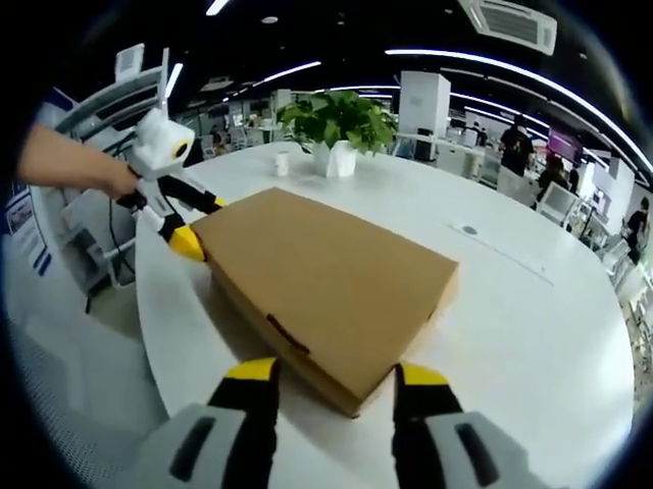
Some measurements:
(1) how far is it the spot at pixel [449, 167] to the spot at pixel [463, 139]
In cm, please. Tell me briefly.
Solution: Going straight from the spot at pixel [449, 167] to the spot at pixel [463, 139] covers 243.9 cm.
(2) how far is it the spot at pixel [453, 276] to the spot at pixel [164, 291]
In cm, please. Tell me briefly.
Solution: Going straight from the spot at pixel [453, 276] to the spot at pixel [164, 291] covers 38.5 cm.
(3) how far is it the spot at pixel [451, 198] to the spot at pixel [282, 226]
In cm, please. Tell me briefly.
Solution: Going straight from the spot at pixel [451, 198] to the spot at pixel [282, 226] covers 57.3 cm.
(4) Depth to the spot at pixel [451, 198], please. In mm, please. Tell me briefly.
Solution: The depth of the spot at pixel [451, 198] is 577 mm.
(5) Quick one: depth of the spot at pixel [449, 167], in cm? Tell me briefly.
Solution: Relative to the camera, the spot at pixel [449, 167] sits at a depth of 253.5 cm.
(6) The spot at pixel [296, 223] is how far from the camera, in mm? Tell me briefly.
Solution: The camera sees the spot at pixel [296, 223] at a depth of 223 mm.
